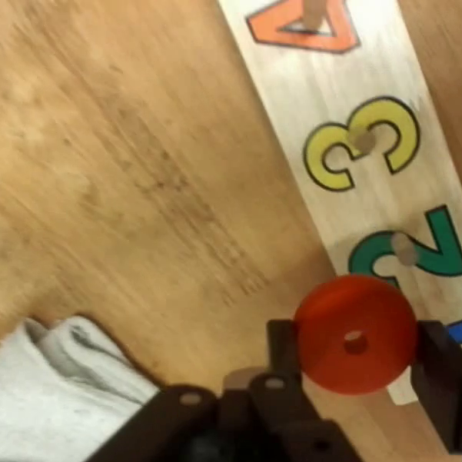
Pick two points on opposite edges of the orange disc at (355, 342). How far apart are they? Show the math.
Physical size ~ 3.5 cm
Endpoints: (355, 275), (355, 395)
Size in pixels = 395 - 275 = 120 px
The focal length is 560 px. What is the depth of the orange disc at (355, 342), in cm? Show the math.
Depth = focal length * physical size / size in pixels = 560 * 3.5 / 120 = 16.3 cm
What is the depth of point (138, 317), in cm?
24.5
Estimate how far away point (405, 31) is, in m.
0.195
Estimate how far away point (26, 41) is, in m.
0.211
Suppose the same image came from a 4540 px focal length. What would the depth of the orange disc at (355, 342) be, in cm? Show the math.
Depth = focal length * physical size / size in pixels = 4540 * 3.5 / 120 = 132.4 cm
